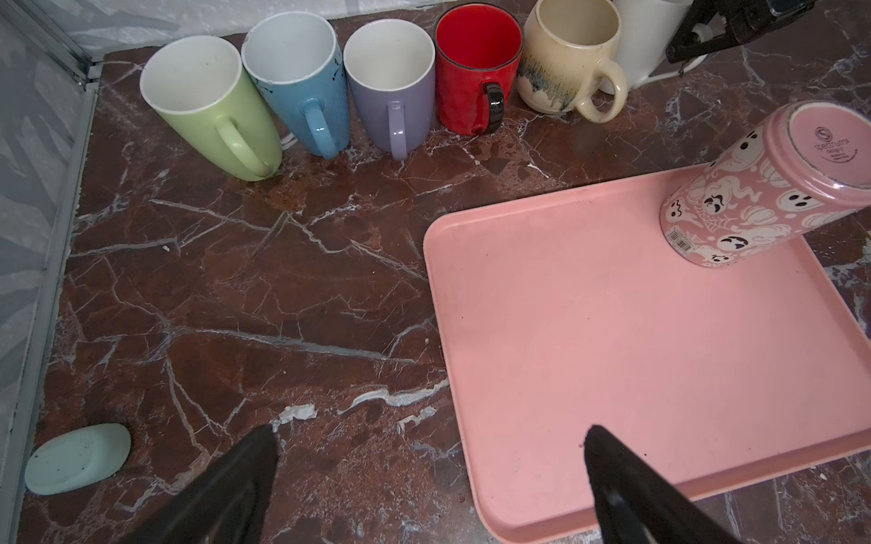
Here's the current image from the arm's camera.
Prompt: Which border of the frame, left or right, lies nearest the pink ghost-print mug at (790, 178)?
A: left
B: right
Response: B

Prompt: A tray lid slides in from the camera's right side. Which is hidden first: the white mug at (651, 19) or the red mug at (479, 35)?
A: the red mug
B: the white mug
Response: B

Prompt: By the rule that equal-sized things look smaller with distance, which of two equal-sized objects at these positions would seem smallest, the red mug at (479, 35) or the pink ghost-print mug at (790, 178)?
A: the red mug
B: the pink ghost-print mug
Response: A

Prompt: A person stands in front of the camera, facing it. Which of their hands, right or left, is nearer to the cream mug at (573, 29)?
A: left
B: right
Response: A

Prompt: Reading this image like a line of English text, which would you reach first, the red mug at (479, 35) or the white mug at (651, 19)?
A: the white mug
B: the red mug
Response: B

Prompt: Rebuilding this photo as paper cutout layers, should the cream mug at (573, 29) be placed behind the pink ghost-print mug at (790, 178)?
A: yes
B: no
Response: A

